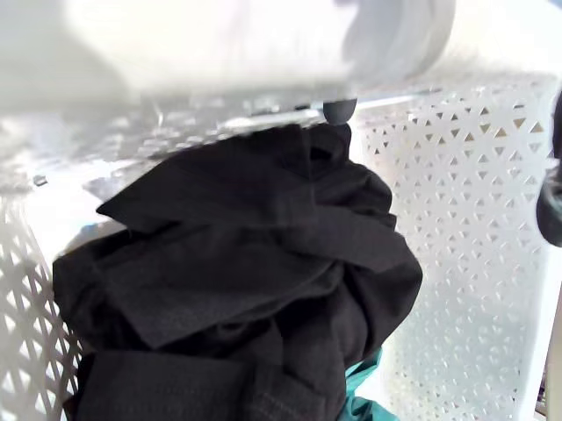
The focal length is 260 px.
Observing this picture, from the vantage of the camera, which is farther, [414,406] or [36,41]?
[414,406]

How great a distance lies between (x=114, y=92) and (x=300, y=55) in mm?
33

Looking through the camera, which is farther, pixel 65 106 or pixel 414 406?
pixel 414 406

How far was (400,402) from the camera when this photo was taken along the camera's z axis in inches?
10.52

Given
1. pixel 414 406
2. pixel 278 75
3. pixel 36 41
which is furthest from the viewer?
pixel 414 406

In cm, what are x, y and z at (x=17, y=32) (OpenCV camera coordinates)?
(-2.7, -1.8, 2.5)

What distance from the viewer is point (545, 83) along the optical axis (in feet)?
0.306

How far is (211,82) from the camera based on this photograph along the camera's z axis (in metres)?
0.035

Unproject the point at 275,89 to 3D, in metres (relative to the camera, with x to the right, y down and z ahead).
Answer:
(-0.002, -0.021, 0.042)

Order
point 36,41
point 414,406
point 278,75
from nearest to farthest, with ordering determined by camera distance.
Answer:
1. point 36,41
2. point 278,75
3. point 414,406

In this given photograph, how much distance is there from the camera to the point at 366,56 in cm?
4.3

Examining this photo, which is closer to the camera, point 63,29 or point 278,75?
point 63,29

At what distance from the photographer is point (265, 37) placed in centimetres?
3.4

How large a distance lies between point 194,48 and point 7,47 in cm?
1.8

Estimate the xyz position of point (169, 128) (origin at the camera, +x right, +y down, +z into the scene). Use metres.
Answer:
(-0.026, -0.019, 0.058)

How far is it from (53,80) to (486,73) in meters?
0.091

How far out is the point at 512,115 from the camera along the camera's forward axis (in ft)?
0.358

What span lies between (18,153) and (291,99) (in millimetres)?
46

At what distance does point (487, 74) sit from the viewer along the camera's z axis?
0.230 feet

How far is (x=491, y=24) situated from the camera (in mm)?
56

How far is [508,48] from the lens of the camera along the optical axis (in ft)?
0.240

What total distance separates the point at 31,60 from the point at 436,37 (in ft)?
0.209

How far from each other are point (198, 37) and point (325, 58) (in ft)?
0.085
